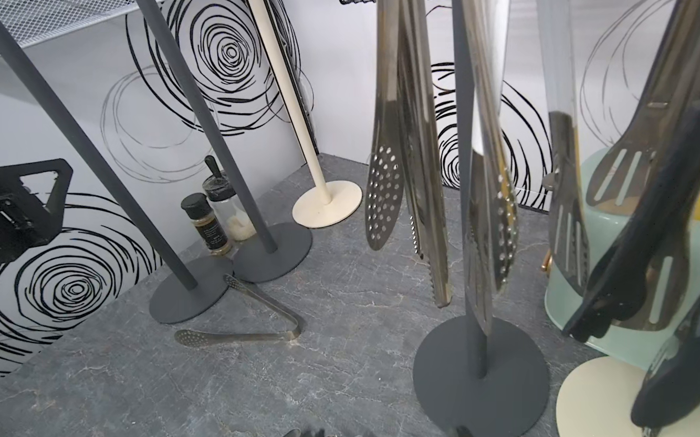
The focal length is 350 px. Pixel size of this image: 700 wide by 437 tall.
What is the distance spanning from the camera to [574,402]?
0.305m

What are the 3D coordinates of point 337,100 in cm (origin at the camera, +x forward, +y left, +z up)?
(79.3, 2.2, 23.7)

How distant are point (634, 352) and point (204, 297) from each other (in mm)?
572

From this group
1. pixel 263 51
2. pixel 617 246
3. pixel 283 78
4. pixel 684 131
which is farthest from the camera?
pixel 263 51

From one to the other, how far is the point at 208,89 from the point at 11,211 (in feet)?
1.576

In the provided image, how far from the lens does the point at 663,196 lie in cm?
12.4

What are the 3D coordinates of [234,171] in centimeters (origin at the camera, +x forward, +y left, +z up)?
(54.3, 16.6, 6.2)

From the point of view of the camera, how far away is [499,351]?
36.8 cm

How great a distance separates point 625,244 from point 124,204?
55.9cm

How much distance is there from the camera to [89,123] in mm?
643

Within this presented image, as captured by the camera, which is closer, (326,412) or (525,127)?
(326,412)

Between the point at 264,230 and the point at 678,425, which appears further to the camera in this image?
the point at 264,230

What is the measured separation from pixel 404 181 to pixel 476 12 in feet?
0.283

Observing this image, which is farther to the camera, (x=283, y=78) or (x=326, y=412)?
(x=283, y=78)

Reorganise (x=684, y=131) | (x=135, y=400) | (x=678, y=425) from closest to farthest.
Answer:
(x=684, y=131), (x=678, y=425), (x=135, y=400)

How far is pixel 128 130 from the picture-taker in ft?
2.230

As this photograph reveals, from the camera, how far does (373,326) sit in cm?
44.8

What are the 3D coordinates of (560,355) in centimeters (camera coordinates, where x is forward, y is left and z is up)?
(34.9, -22.6, -13.7)

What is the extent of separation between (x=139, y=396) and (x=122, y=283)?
0.317 metres

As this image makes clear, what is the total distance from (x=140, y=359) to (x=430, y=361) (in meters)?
0.411

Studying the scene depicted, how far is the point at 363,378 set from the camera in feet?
1.297

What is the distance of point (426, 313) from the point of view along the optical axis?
1.437ft

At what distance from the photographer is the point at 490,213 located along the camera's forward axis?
150 millimetres
